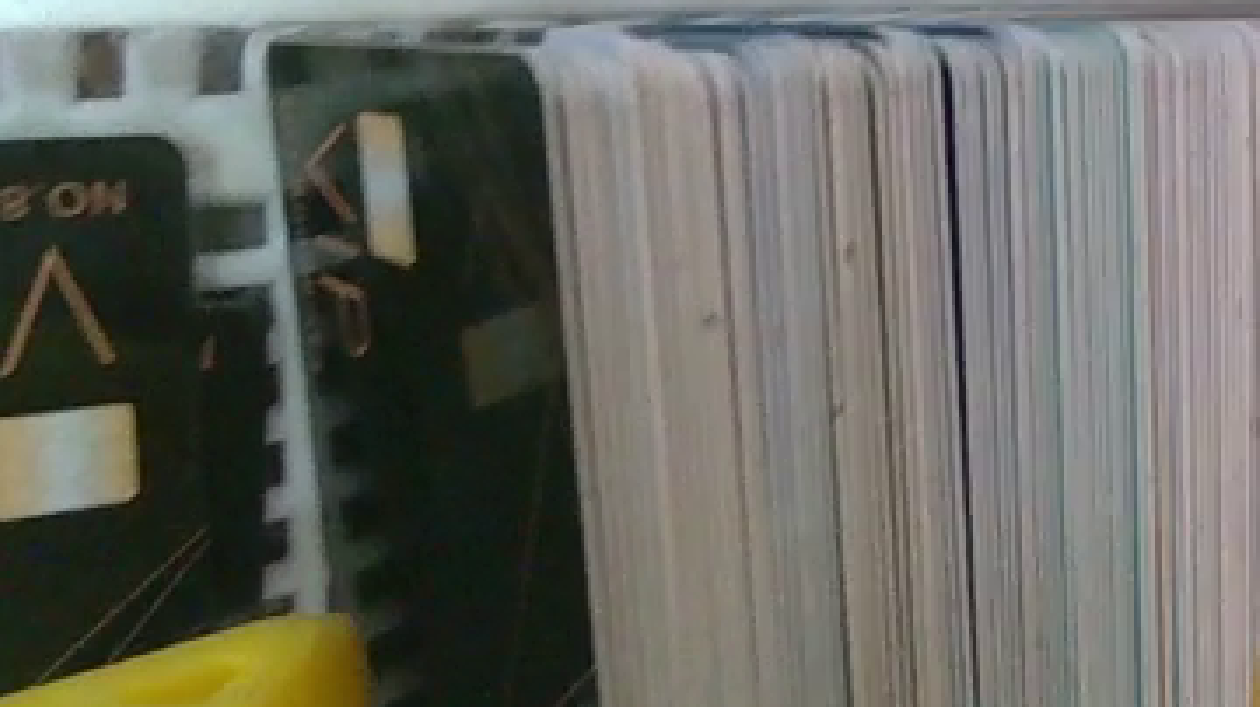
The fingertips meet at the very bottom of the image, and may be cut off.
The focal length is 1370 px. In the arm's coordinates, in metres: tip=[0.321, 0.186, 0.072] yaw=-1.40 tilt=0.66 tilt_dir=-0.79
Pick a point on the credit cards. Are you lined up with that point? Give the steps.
Credit cards: pixel (1079, 390)
Spot straight below the gripper: (817, 681)
Error right in the image: about 0.021 m
Error up in the image: about 0.018 m
Image right, in the arm's axes = (cos(yaw), sin(yaw)) = (cos(-1.40), sin(-1.40)) = (0.170, -0.985)
Image up, in the arm's axes = (-sin(yaw), cos(yaw)) = (0.985, 0.170)
Move = error right * image right + error up * image up = 0.021 * (0.170, -0.985) + 0.018 * (0.985, 0.170) = (0.021, -0.018) m
Goal = tip + move = (0.321, 0.186) + (0.021, -0.018) = (0.342, 0.168) m
Length of the move = sqrt(0.021^2 + (-0.018)^2) = 0.028 m
Lined up (within 0.02 m)? 0.028 >= 0.02, so no
